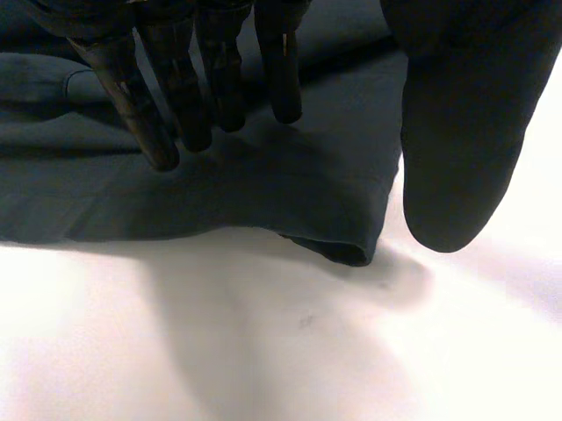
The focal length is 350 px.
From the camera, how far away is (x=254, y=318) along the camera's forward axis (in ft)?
0.93

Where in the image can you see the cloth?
(203,188)
